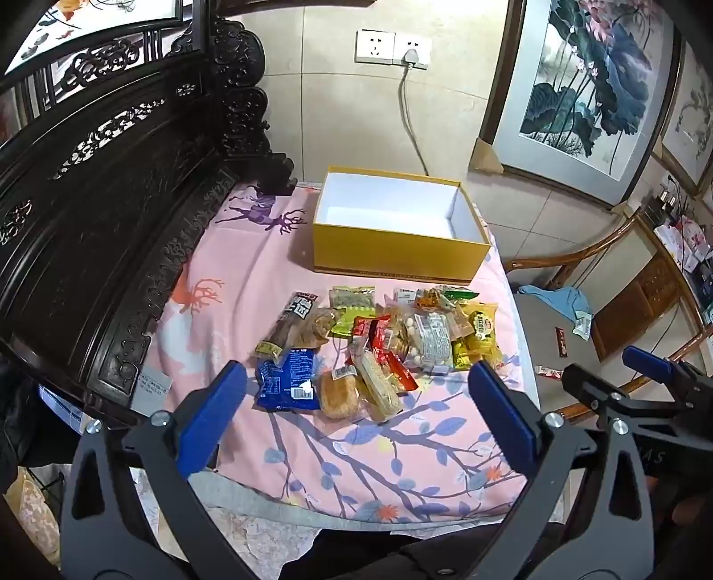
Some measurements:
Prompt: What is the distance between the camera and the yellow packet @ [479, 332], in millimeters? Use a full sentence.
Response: The depth of the yellow packet @ [479, 332] is 411 millimeters.

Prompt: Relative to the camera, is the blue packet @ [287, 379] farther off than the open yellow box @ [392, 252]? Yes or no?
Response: no

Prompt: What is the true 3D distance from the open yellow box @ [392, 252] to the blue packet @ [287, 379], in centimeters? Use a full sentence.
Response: The real-world distance between the open yellow box @ [392, 252] and the blue packet @ [287, 379] is approximately 27.7 centimeters.

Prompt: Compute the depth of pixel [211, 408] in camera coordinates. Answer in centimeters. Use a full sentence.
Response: Looking through the camera, pixel [211, 408] is about 8.0 centimeters away.

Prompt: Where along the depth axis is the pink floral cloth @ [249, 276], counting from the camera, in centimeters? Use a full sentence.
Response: The pink floral cloth @ [249, 276] has a depth from the camera of 51.2 centimeters.

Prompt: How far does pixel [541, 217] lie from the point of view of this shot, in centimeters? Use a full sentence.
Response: Pixel [541, 217] lies at roughly 78.4 centimeters from the camera.

